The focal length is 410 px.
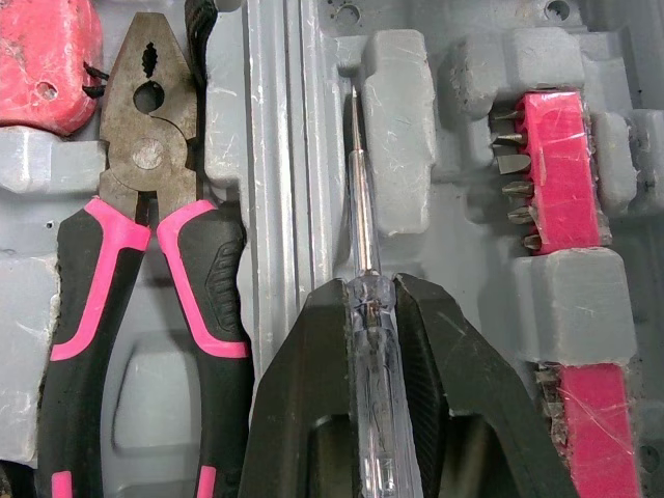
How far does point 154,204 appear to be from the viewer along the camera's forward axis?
116 millimetres

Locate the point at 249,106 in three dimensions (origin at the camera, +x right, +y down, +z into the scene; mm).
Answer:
(-23, -40, 112)

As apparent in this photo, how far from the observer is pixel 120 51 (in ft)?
0.378

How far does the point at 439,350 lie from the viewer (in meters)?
0.069

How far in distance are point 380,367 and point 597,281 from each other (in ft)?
0.208

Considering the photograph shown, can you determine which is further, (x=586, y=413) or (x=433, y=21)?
(x=433, y=21)

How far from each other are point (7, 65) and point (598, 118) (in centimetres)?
16.6

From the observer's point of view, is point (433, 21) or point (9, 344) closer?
point (9, 344)

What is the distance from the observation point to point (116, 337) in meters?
0.116

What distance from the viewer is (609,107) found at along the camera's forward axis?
122mm

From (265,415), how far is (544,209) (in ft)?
0.302

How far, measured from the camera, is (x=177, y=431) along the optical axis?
11.1 centimetres

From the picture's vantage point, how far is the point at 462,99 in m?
0.120

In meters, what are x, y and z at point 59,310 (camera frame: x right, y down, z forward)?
(-0.073, 0.015, 0.107)

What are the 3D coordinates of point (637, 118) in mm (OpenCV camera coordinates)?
(88, -39, 118)

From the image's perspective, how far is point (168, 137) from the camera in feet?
0.367

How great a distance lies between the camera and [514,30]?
0.116 metres

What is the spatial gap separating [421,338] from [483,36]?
9.4 cm

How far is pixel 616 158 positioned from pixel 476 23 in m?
0.062

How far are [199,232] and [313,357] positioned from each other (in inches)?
2.14
